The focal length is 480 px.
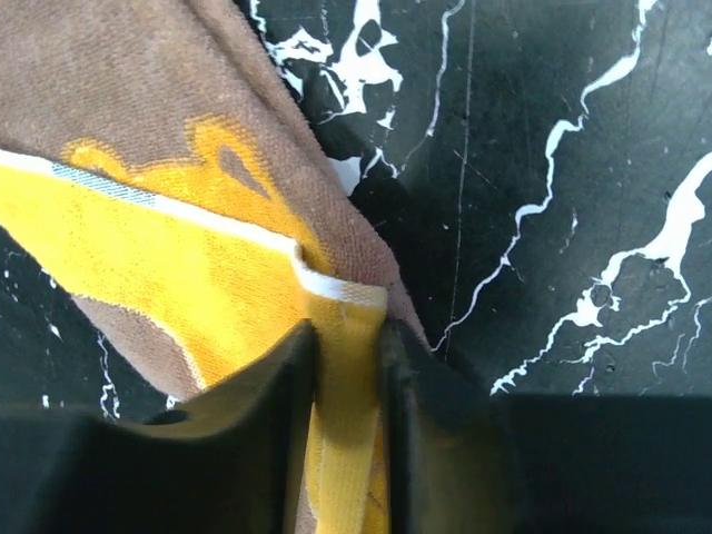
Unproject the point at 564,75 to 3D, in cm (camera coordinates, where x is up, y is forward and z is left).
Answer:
(4.9, 12.0, -5.3)

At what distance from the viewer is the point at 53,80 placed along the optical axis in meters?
0.167

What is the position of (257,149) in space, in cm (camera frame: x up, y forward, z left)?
(3.5, 14.4, 2.9)

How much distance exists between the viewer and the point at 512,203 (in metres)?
0.138

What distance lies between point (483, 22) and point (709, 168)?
6.8 cm

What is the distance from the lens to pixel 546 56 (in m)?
0.120

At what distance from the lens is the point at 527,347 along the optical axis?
154 mm

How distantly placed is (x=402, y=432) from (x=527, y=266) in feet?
0.269

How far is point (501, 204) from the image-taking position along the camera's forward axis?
0.139m

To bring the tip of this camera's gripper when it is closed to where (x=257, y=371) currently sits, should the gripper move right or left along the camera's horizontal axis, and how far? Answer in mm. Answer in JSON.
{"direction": "left", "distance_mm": 17}

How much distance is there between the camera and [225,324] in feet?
0.573

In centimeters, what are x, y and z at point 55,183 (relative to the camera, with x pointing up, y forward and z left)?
(3.1, 18.0, 11.0)

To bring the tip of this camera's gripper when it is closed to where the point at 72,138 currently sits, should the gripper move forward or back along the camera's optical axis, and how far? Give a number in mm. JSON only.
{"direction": "forward", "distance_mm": 27}

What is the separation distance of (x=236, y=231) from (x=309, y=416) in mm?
65

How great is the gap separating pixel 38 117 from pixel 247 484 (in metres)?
0.174

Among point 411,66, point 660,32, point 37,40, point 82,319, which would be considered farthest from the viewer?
point 82,319

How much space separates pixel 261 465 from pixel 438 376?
3.9cm

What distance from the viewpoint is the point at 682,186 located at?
0.395ft

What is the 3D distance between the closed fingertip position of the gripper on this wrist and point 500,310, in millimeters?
49

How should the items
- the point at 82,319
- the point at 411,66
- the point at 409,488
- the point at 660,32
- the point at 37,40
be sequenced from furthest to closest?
the point at 82,319 → the point at 37,40 → the point at 411,66 → the point at 660,32 → the point at 409,488

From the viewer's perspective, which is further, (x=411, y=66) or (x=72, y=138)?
(x=72, y=138)

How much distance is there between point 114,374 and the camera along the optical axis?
238mm

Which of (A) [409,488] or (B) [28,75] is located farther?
(B) [28,75]

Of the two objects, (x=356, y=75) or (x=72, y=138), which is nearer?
(x=356, y=75)

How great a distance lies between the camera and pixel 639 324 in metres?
0.138

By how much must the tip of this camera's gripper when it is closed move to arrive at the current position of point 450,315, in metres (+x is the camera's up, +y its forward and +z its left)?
(0.003, 0.010, -0.034)

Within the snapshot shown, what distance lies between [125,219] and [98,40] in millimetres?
59
